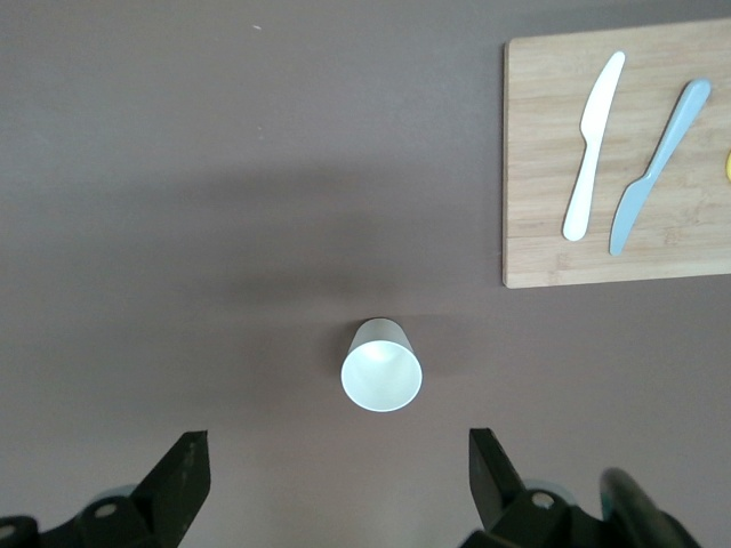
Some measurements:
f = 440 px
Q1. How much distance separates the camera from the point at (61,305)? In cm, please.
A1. 48.9 cm.

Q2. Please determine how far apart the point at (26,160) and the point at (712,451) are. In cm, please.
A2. 84.4 cm.

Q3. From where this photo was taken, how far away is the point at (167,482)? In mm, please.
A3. 118 mm.

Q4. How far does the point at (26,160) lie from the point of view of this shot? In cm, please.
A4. 44.2 cm.

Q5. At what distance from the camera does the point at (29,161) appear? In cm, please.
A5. 44.2 cm.

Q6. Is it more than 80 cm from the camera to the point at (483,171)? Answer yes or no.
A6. No.

